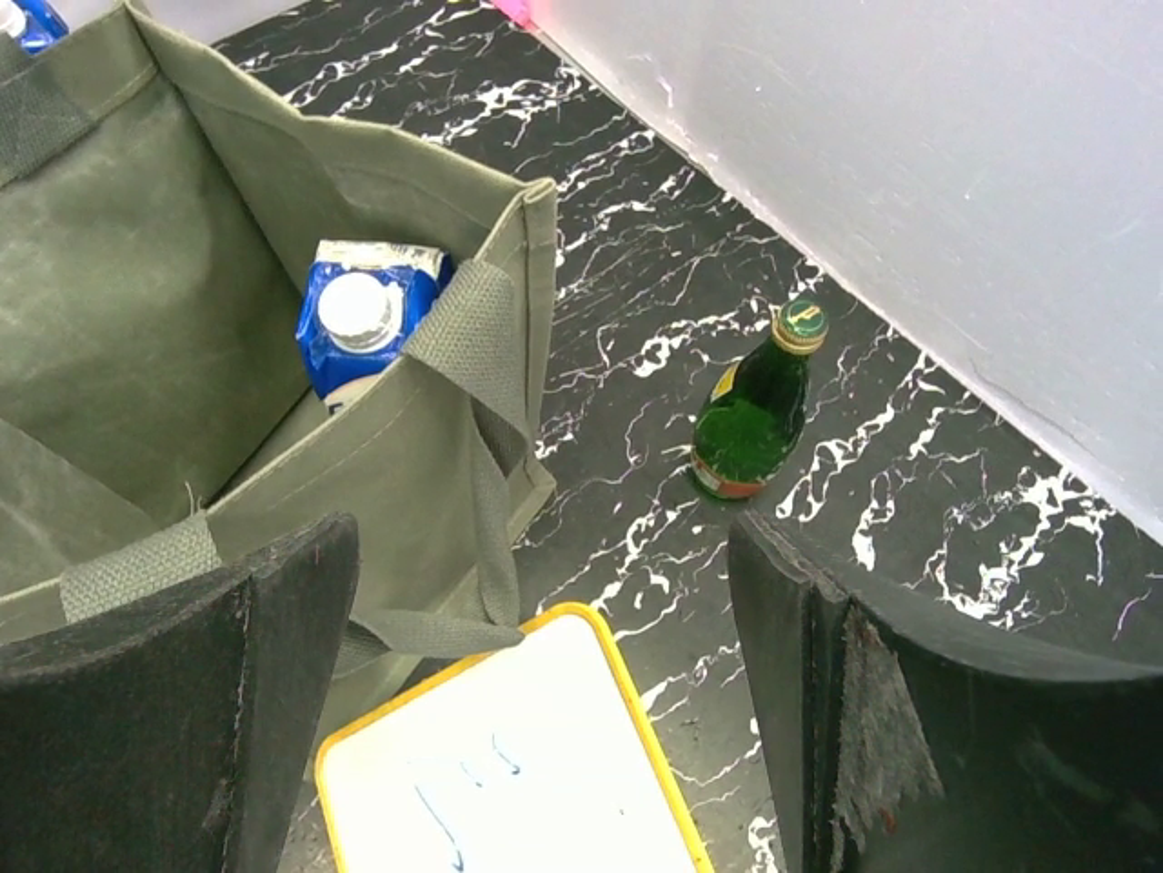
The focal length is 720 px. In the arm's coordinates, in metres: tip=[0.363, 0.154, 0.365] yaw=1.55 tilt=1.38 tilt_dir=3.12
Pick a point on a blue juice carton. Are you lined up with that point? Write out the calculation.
Blue juice carton: at (369, 290)
Going straight down, the gripper lands at: (543, 698)
Error right in the picture: about -0.075 m
Error up in the picture: about 0.144 m
Picture right, in the arm's axes = (cos(yaw), sin(yaw)) = (cos(1.55), sin(1.55)) = (0.021, 1.000)
Picture up, in the arm's axes = (-sin(yaw), cos(yaw)) = (-1.000, 0.021)
Move = error right * picture right + error up * picture up = -0.075 * (0.021, 1.000) + 0.144 * (-1.000, 0.021) = (-0.146, -0.072) m
Target = tip + move = (0.363, 0.154) + (-0.146, -0.072) = (0.217, 0.082) m
Length of the move = sqrt((-0.146)^2 + (-0.072)^2) = 0.163 m
Lined up (within 0.02 m)? 0.163 >= 0.02, so no
